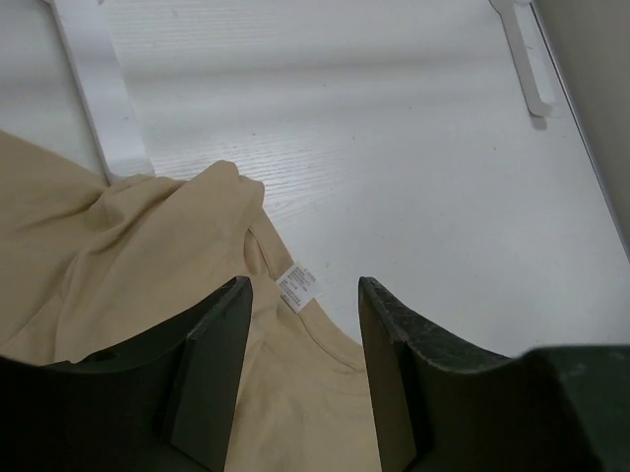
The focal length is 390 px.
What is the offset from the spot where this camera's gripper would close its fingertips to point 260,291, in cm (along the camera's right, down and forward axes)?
(-3.8, 2.2, 14.8)

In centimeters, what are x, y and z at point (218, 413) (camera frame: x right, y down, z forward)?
(-2.6, 4.5, 10.0)

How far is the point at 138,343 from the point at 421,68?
44.5 centimetres

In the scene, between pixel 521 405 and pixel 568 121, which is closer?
pixel 521 405

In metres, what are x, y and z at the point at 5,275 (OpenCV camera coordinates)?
(-0.191, 0.021, 0.233)

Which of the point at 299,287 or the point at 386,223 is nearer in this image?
the point at 299,287

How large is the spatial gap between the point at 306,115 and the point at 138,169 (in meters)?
0.163

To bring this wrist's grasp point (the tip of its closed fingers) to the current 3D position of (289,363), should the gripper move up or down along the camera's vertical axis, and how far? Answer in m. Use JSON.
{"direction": "down", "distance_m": 0.074}

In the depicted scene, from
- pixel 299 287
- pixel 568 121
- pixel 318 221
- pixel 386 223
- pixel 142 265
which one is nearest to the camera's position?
pixel 142 265

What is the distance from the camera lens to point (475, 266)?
0.411m

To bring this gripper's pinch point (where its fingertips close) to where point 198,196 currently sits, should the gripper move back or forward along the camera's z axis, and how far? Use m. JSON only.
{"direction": "forward", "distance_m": 0.116}

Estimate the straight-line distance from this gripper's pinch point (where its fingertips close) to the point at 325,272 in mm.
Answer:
190

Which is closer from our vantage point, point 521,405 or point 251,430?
point 521,405

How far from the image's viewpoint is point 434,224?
0.399m

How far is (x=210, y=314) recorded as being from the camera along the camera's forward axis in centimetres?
10.2

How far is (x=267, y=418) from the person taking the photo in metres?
0.265

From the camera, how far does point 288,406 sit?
0.903 feet

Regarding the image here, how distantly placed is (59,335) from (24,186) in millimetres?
113

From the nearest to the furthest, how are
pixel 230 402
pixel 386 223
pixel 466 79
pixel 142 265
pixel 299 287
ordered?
pixel 230 402 → pixel 142 265 → pixel 299 287 → pixel 386 223 → pixel 466 79

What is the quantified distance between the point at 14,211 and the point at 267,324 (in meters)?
0.185

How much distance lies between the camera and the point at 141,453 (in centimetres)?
6.4

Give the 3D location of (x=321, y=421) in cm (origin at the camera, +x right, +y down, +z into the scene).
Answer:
(0.3, 13.4, 28.5)

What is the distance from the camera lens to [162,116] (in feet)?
1.009

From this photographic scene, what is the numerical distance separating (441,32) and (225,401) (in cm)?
49.3

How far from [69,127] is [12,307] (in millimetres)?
133

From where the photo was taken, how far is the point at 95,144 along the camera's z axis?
282mm

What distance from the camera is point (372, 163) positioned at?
0.382 metres
